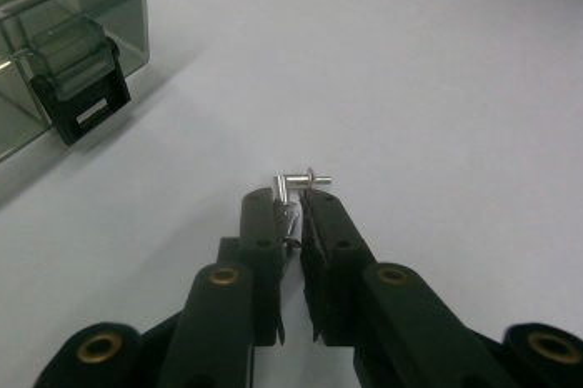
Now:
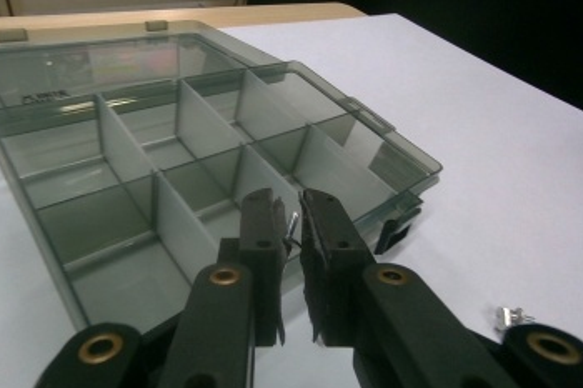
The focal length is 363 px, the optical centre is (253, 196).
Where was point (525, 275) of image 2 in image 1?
[339, 113]
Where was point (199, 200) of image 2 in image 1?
out of view
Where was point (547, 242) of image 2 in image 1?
[378, 58]
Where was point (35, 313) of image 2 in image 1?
out of view
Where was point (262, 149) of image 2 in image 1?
out of view
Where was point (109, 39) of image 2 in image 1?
out of view
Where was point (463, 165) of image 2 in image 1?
out of view
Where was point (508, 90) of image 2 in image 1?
out of view
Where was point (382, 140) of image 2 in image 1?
out of view
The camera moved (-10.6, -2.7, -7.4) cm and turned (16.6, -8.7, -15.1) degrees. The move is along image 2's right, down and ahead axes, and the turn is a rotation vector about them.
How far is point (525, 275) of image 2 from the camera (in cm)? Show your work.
Match in image 1: (339, 113)
Lens distortion: small
Corrected for the turn = (339, 113) rotated by (-16.6, 8.7, 15.1) degrees = (404, 251)
Disparity in x = 404 - 525 = -121 px
Pixels from centre = 404 - 253 = 151 px
Depth = (focal length × move right - pixels from centre × move ahead) / disparity = (363 × (-10.6) - 151 × (-7.4)) / (-121) = (-3847.8 - (-1117.4)) / (-121) = -2730.4 / (-121) = 22.6 cm
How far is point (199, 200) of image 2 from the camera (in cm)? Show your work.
Match in image 1: out of view, so can't triangulate
Estimated depth ≈ 18.8 cm
